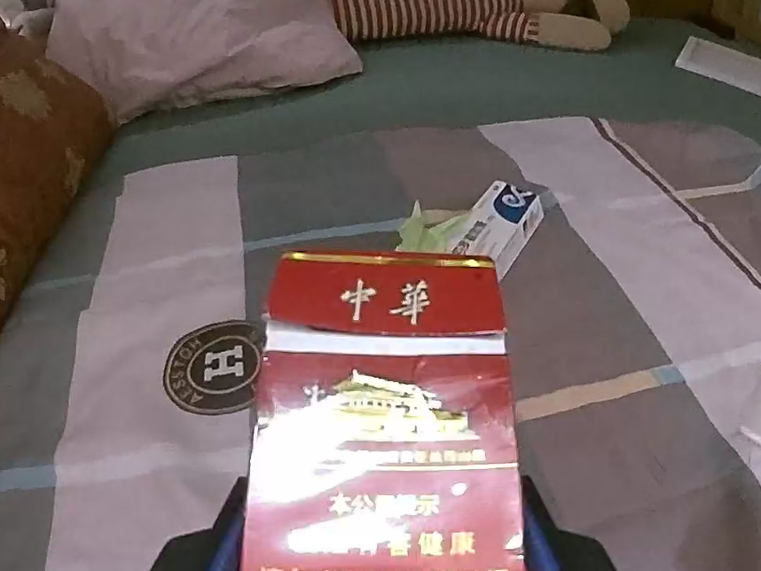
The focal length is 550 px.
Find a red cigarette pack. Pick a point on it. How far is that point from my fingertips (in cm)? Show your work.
Where the fingertips would meet: at (381, 497), depth ≈ 13.1 cm
Red cigarette pack: at (387, 440), depth ≈ 11.1 cm
Ahead = object depth − fingertip depth = 11.1 − 13.1 = -2.0 cm
Right of the fingertips ≈ 0.1 cm
Down from the fingertips ≈ -1.7 cm
Straight-line distance = √(ahead² + right² + down²) = √((-2.0)² + 0.1² + (-1.7)²) = 2.6 cm
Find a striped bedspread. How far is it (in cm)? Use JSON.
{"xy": [624, 316], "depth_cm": 36.8}
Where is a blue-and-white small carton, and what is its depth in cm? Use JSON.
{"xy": [505, 222], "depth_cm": 41.3}
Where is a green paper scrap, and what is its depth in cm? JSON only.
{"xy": [426, 233], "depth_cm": 37.7}
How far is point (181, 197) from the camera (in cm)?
50.6
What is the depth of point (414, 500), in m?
0.105
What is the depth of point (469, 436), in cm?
11.2
